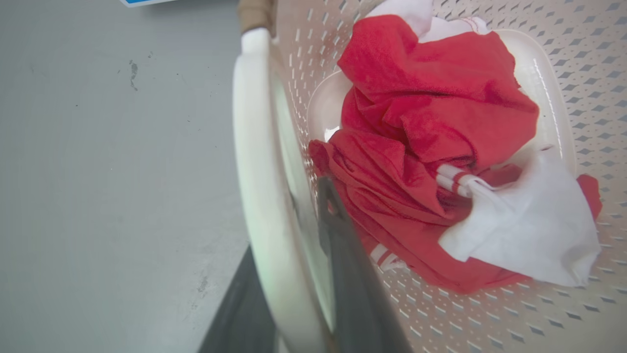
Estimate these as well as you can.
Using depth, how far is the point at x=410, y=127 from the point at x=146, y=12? 35.8 cm
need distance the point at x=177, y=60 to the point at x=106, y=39 11.0 cm
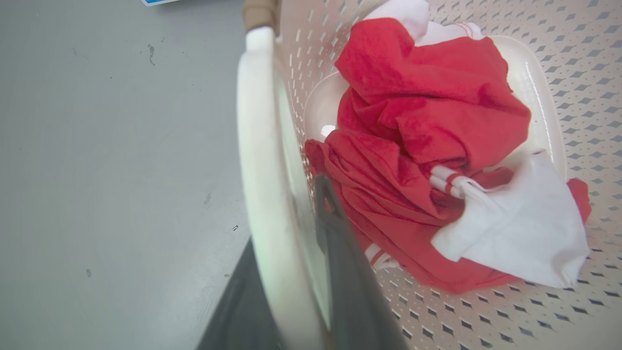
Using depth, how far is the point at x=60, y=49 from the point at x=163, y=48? 21.5 cm
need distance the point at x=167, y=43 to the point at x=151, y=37 3.4 cm
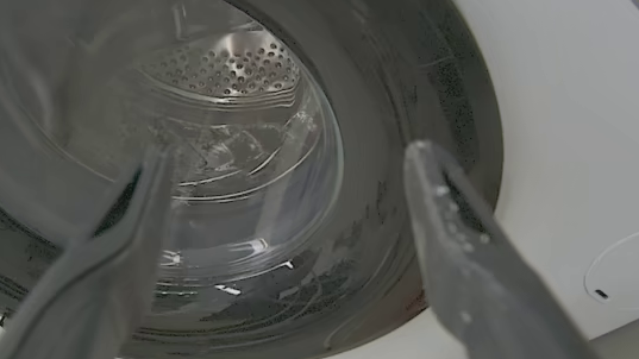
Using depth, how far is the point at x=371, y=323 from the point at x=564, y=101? 23.6 cm
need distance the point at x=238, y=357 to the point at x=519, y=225 28.0 cm
